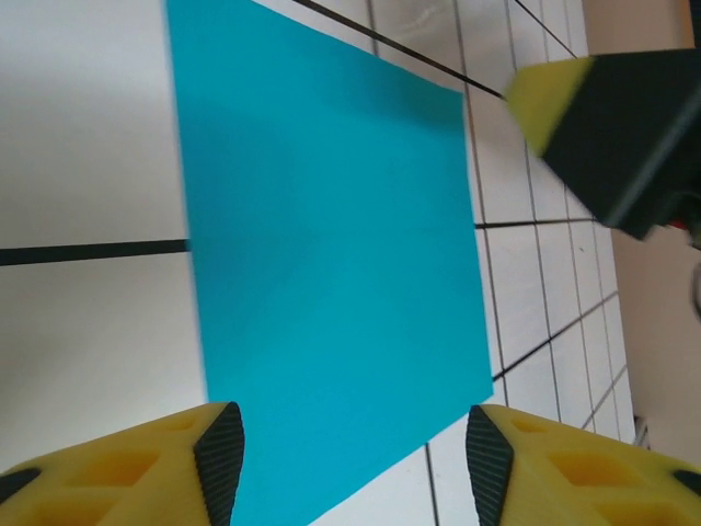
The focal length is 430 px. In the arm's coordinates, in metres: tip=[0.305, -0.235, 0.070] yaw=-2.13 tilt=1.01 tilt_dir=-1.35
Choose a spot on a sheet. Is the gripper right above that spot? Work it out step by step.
Sheet: pixel (329, 263)
Spot straight below the gripper: (204, 399)
Error right in the image ≈ 0.052 m
Error up in the image ≈ 0.049 m
Image right, in the arm's axes = (cos(yaw), sin(yaw)) = (cos(-2.13), sin(-2.13)) = (-0.531, -0.848)
Image up, in the arm's axes = (-sin(yaw), cos(yaw)) = (0.848, -0.531)
Move = error right × image right + error up × image up = 0.052 × (-0.531, -0.848) + 0.049 × (0.848, -0.531) = (0.014, -0.070) m
Target = tip + move = (0.305, -0.235) + (0.014, -0.070) = (0.319, -0.305) m
Length of the move = √(0.014² + (-0.070)²) = 0.071 m
Lined up (within 0.02 m)? 0.071 ≥ 0.02, so no
